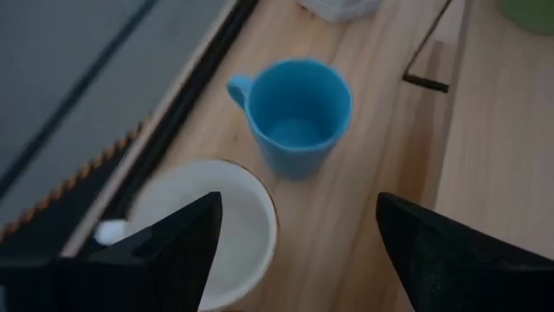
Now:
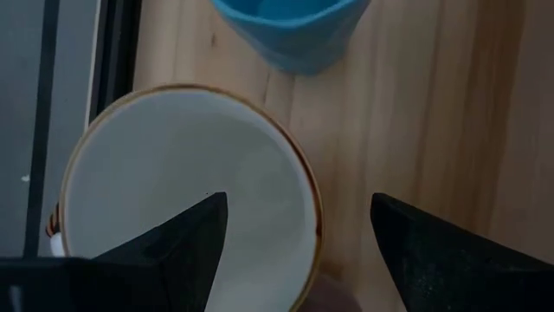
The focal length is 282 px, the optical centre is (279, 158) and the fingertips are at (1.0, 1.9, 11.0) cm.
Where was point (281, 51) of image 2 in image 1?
[279, 162]
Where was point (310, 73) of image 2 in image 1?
[293, 178]
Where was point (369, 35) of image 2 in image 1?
[333, 168]
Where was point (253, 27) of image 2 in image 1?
[267, 143]
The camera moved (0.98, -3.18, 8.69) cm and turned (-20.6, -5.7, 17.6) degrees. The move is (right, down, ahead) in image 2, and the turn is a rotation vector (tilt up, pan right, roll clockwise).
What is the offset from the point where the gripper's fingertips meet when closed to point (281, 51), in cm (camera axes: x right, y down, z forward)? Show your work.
Match in image 1: (279, 162)
Lens distortion: small, but the parallax is too slight for a reliable depth
Depth ≈ 14.3 cm
Right of the camera = (x - centre x) × depth / focal length = (281 - 279) × 14.3 / 282 = 0.1 cm
Down from the camera = (y - centre y) × depth / focal length = (51 - 158) × 14.3 / 282 = -5.4 cm
From the fingertips = (right, down, depth) - fingertips = (0.1, -5.4, 14.3) - (1.0, 1.9, 11.0) = (-0.9, -7.3, 3.3) cm
Would the fingertips close on that exact spot? no
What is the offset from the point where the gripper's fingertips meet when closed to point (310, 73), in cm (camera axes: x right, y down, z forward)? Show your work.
Match in image 1: (293, 178)
Lens distortion: small
Without the rotation = (293, 178) rotated by (20.6, 5.7, -17.6) degrees = (312, 65)
Disparity in y = 65 - 73 = -8 px, too small to triangulate
Depth ≈ 18.8 cm
Right of the camera = (x - centre x) × depth / focal length = (310 - 279) × 18.8 / 282 = 2.1 cm
Down from the camera = (y - centre y) × depth / focal length = (73 - 158) × 18.8 / 282 = -5.7 cm
From the fingertips = (right, down, depth) - fingertips = (2.1, -5.7, 18.8) - (1.0, 1.9, 11.0) = (1.1, -7.6, 7.8) cm
Would the fingertips close on that exact spot? no
